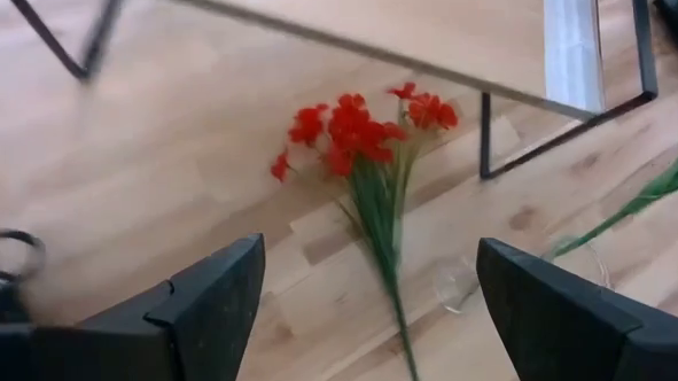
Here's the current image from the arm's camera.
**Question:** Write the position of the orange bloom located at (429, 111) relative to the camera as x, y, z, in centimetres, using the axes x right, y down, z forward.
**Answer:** [9.2, -8.2, 38.9]

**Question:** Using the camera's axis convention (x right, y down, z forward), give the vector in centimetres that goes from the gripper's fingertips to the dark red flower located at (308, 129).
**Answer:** [-4.3, -7.8, 24.9]

